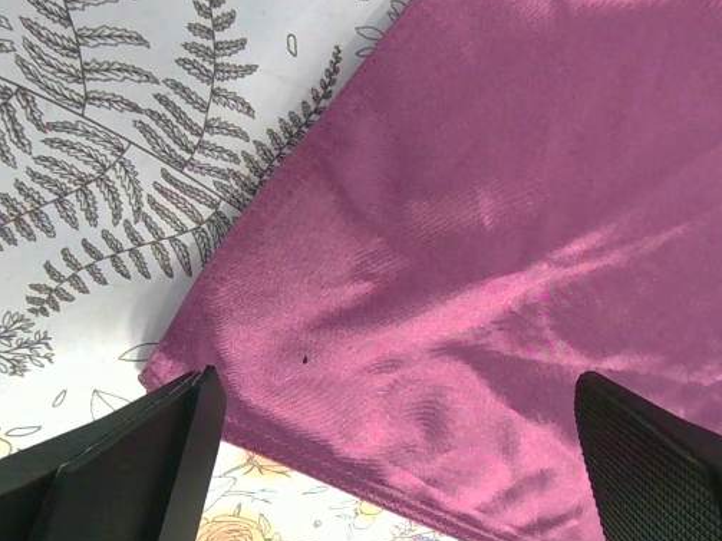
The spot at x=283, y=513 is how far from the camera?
8.1 inches from the camera.
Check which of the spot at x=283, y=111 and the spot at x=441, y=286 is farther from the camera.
That would be the spot at x=441, y=286.
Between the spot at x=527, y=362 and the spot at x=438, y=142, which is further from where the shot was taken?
That would be the spot at x=527, y=362.
